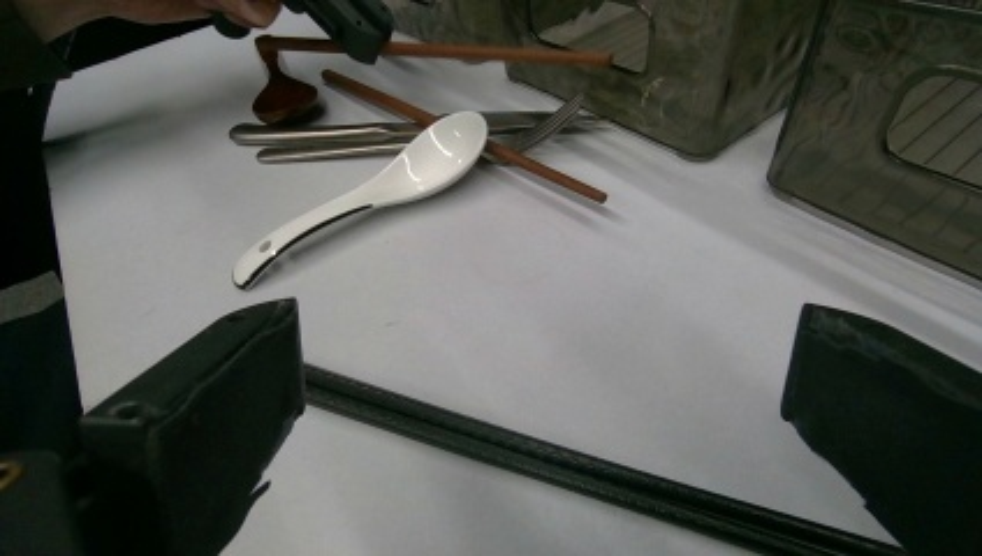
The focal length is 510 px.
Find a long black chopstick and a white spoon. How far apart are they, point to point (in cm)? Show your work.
Long black chopstick: pixel (767, 531), depth: about 12.4 cm
White spoon: pixel (434, 161), depth: about 23.6 cm
Difference across the image: about 15.2 cm
Depth difference = 23.6 - 12.4 = 11.2 cm
Straight-line distance = sqrt(difference across the image^2 + depth difference^2) = sqrt(15.2^2 + 11.2^2) = 18.9 cm
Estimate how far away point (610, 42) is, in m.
0.231
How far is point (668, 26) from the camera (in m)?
0.202
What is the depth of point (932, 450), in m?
0.061
